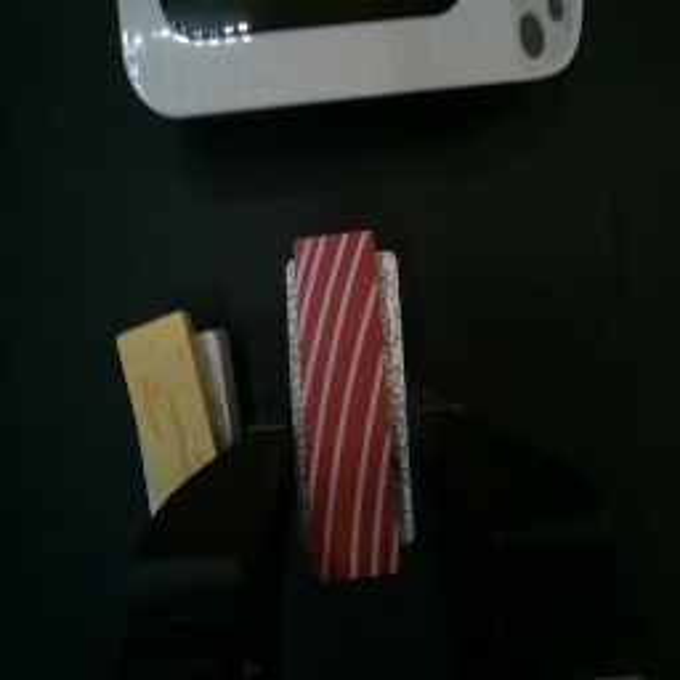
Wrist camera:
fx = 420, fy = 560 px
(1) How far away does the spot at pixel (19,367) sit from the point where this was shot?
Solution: 17.1 cm.
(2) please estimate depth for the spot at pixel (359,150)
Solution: 17.5 cm.
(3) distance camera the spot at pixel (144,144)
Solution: 17.1 cm.
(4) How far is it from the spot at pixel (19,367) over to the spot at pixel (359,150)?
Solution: 15.7 cm.
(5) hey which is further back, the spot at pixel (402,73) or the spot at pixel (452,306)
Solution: The spot at pixel (452,306).
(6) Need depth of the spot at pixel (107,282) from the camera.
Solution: 17.2 cm.
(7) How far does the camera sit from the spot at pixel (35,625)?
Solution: 17.7 cm.
